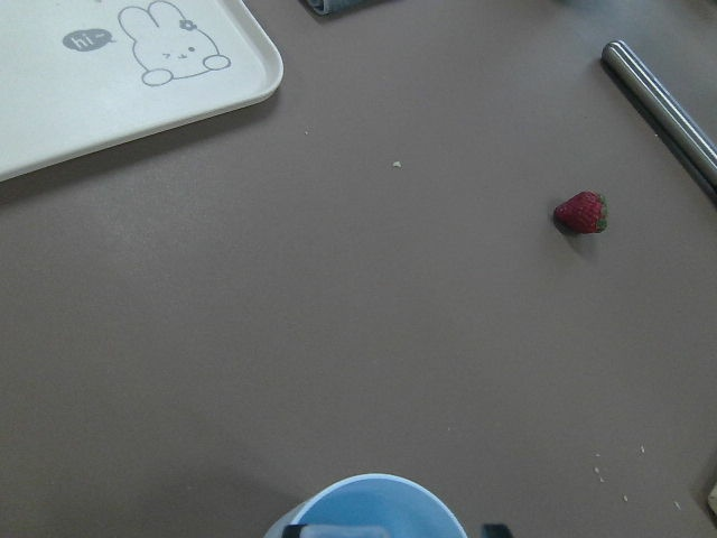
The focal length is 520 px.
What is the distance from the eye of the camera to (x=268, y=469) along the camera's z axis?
0.252 metres

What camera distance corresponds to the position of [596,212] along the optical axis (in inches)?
14.92

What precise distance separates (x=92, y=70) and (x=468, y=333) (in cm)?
27.5

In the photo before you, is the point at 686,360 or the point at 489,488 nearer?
the point at 489,488

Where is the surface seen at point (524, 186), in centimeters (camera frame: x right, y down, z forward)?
(12.8, -6.6, 40.2)

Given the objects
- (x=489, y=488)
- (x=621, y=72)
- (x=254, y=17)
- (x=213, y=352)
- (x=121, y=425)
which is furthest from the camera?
(x=621, y=72)

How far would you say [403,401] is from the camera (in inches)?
11.49

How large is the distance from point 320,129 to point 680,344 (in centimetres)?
31.1

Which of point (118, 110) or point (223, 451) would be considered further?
point (118, 110)

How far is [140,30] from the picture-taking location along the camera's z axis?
1.077ft

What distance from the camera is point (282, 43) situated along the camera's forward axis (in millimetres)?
371

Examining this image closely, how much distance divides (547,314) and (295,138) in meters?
0.207

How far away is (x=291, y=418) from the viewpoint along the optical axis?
265 mm

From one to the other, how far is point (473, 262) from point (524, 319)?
0.051 metres

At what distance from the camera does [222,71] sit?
13.29 inches

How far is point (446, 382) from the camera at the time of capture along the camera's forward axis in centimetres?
30.6

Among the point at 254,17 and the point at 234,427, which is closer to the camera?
the point at 234,427

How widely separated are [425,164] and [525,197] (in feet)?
0.282

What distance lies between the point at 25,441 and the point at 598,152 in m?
0.458

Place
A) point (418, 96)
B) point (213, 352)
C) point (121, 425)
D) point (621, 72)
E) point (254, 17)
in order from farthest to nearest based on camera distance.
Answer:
point (621, 72) → point (418, 96) → point (254, 17) → point (213, 352) → point (121, 425)

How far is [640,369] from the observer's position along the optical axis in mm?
368

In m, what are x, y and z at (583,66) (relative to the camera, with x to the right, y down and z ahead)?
(0.218, -0.200, 0.505)

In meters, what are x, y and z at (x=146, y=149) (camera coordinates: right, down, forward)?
(-0.122, -0.070, 0.298)
